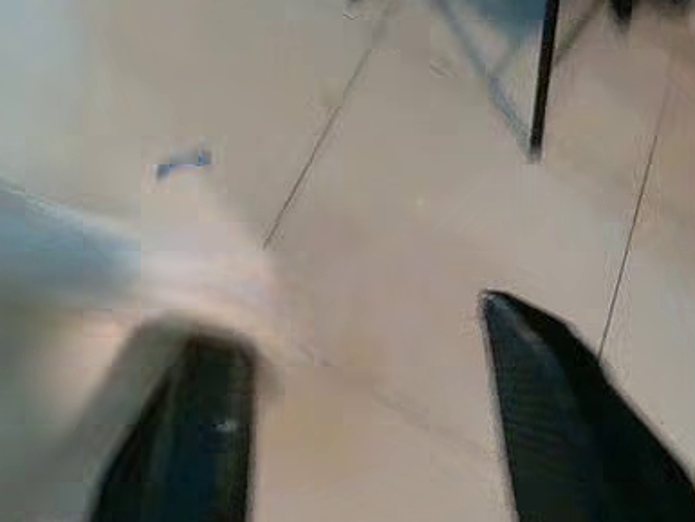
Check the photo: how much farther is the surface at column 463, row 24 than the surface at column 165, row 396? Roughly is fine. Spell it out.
One thousand seventeen millimetres.
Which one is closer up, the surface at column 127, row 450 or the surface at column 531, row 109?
The surface at column 127, row 450.
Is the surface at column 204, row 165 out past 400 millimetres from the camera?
Yep.
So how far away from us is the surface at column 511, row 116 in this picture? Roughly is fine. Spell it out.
One thousand sixty-seven millimetres.
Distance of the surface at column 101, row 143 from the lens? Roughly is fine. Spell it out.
Eight hundred ninety millimetres.
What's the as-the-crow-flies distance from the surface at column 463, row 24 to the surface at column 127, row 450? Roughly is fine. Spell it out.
One thousand one hundred ten millimetres.
